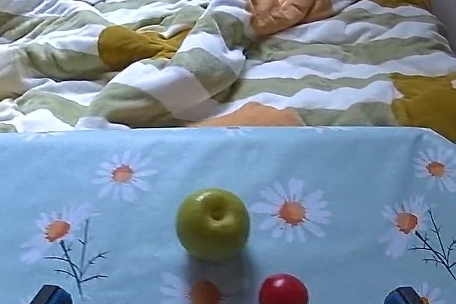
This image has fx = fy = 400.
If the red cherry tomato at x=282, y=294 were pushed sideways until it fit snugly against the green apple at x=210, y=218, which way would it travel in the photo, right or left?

left

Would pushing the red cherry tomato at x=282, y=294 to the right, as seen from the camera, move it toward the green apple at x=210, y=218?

no

